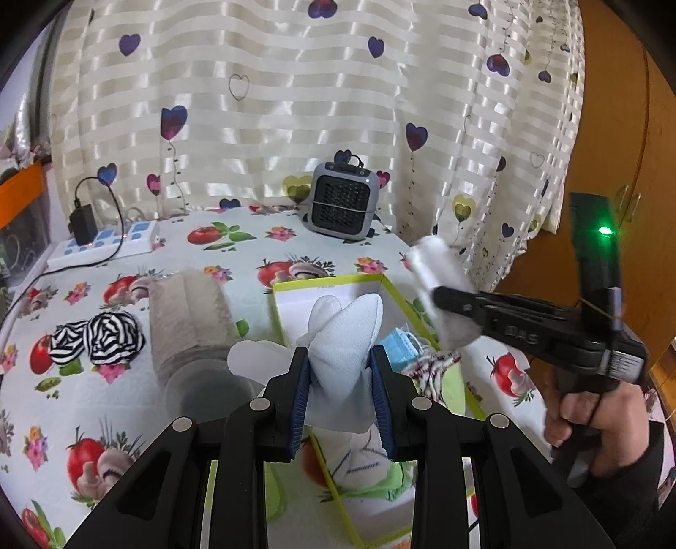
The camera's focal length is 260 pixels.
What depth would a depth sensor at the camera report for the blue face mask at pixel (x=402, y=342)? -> Around 20.2 centimeters.
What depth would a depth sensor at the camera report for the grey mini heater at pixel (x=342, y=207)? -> Around 43.7 centimeters.
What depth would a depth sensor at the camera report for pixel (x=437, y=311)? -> Around 21.0 centimeters.
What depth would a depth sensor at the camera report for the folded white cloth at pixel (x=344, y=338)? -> Around 10.7 centimeters.
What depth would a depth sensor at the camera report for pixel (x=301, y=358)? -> Around 10.3 centimeters.
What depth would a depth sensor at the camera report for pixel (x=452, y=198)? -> Around 59.6 centimeters.
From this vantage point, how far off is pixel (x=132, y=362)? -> It's about 20.8 centimeters away.
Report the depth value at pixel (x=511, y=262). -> It's about 78.4 centimeters away.
